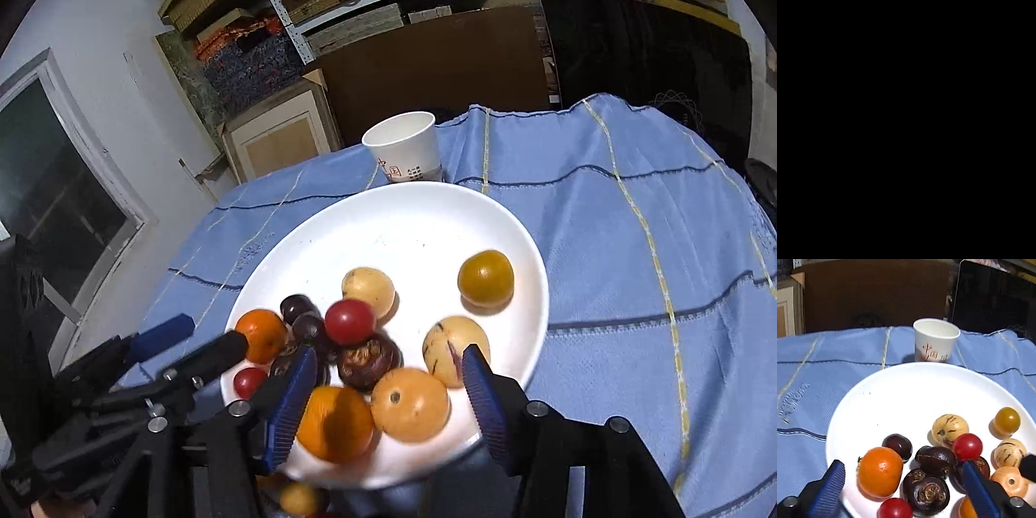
What's the depth to the white plate at (906,395)? Roughly is fine.
27 centimetres

does the yellow tomato at (1007,421) sit further than 11 centimetres away from the lens
Yes

Which of these two is further from the camera: the dark screen at (1007,300), pixel (1007,431)?
The dark screen at (1007,300)

Measure the dark screen at (1007,300) to the white plate at (906,395), straight line. Roughly is fine.
110 centimetres

is pixel (915,327) more distant from the lens than pixel (1026,489)
Yes

